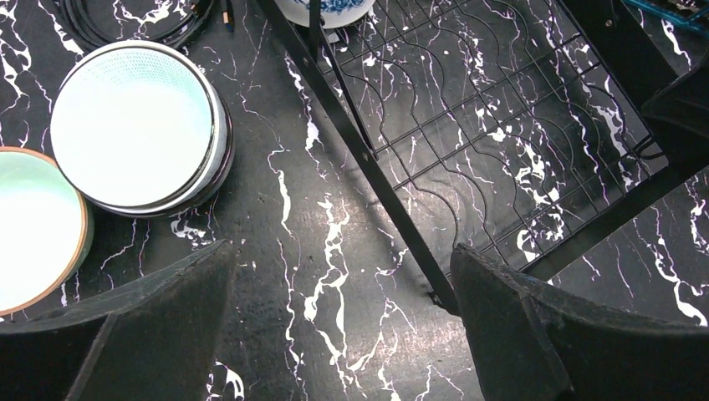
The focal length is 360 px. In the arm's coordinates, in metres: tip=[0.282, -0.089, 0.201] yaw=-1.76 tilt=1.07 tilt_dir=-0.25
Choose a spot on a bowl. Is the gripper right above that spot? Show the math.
Bowl: at (48, 221)
Where the gripper would land: (323, 261)
Gap right in the picture ≈ -0.228 m
Gap up in the picture ≈ 0.031 m
Picture right, in the arm's axes = (cos(yaw), sin(yaw)) = (cos(-1.76), sin(-1.76)) = (-0.188, -0.982)
Picture up, in the arm's axes = (-sin(yaw), cos(yaw)) = (0.982, -0.188)
Move = gap right × picture right + gap up × picture up = -0.228 × (-0.188, -0.982) + 0.031 × (0.982, -0.188) = (0.073, 0.218) m
Goal = tip + move = (0.282, -0.089) + (0.073, 0.218) = (0.355, 0.129) m
Distance to move = √(0.073² + 0.218²) = 0.230 m
Lined up (within 0.02 m)? 0.230 ≥ 0.02, so no
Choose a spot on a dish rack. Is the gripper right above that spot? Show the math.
Dish rack: at (483, 100)
Where the gripper would land: (323, 261)
Gap right in the picture ≈ 0.162 m
Gap up in the picture ≈ 0.164 m
Picture right, in the arm's axes = (cos(yaw), sin(yaw)) = (cos(-1.76), sin(-1.76)) = (-0.188, -0.982)
Picture up, in the arm's axes = (-sin(yaw), cos(yaw)) = (0.982, -0.188)
Move = gap right × picture right + gap up × picture up = 0.162 × (-0.188, -0.982) + 0.164 × (0.982, -0.188) = (0.131, -0.190) m
Goal = tip + move = (0.282, -0.089) + (0.131, -0.190) = (0.413, -0.279) m
Distance to move = √(0.131² + (-0.190)²) = 0.231 m
Lined up (within 0.02 m)? 0.231 ≥ 0.02, so no
